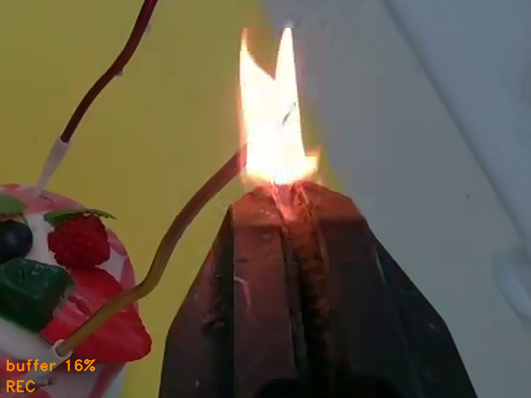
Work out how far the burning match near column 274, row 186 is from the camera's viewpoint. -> ~9.7 cm.
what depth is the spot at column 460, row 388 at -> ~6.4 cm.
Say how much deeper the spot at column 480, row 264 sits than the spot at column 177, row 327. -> ~51.4 cm.
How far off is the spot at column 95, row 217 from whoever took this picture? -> ~20.4 cm.
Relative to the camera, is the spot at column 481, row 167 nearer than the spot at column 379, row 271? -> No.
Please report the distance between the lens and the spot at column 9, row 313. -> ~17.9 cm.
